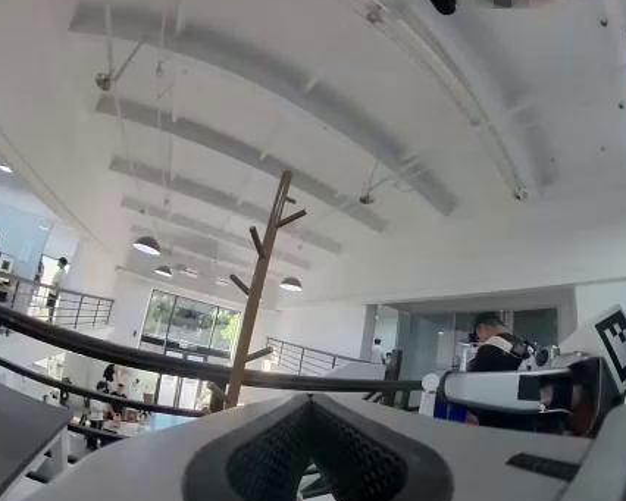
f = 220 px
the spot at pixel x=448, y=157 distance to camera	2.8 meters
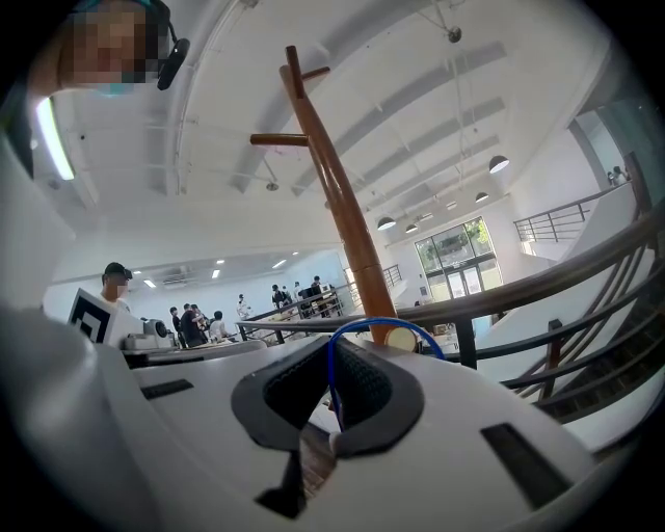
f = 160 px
the spot at pixel x=291, y=238 distance to camera	4.3 meters
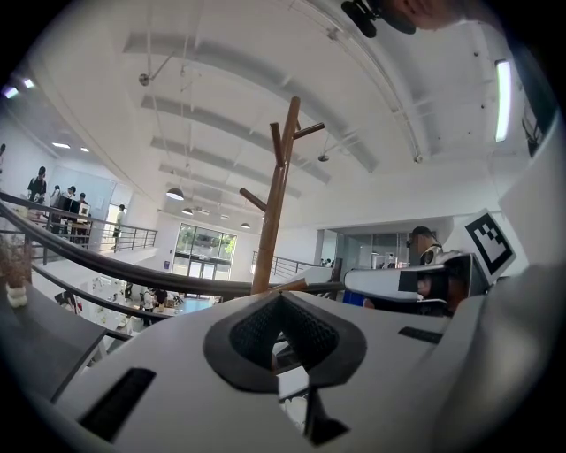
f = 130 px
the spot at pixel x=300, y=195 distance to camera	5.4 meters
